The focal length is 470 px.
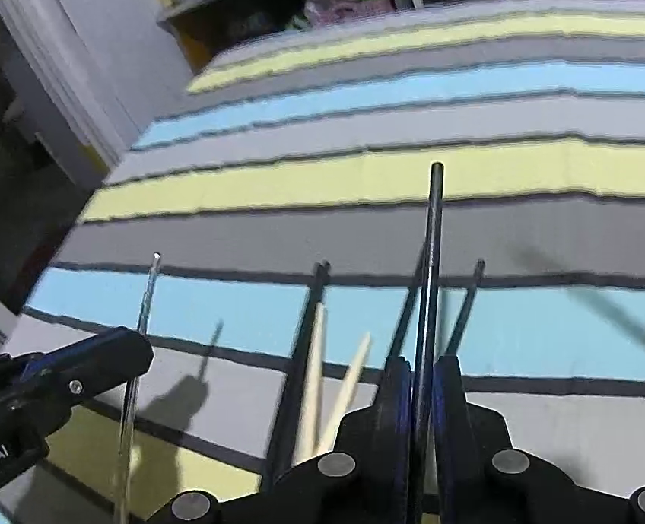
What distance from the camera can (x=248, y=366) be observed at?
0.235m

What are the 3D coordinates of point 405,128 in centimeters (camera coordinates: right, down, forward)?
(5.5, -9.1, 30.9)

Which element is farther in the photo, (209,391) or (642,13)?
(642,13)

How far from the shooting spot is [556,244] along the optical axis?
0.203 metres

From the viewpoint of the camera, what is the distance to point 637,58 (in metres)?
0.271

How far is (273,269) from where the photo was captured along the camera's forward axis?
0.272 metres

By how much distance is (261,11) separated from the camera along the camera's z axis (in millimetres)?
1291

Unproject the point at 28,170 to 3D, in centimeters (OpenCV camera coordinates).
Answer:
(-212.5, -61.1, 280.7)

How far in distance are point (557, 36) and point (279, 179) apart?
0.261 metres

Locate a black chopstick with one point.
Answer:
(433,246)

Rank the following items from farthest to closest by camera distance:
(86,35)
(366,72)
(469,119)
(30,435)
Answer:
(86,35)
(366,72)
(469,119)
(30,435)

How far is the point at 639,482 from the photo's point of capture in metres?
0.125

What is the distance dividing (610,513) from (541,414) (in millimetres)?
106

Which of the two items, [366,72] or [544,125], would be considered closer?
[544,125]

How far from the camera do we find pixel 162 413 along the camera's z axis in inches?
9.40

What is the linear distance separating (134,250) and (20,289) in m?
2.047

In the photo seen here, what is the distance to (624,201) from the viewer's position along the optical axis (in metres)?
0.201

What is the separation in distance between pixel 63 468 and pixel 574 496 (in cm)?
28.9
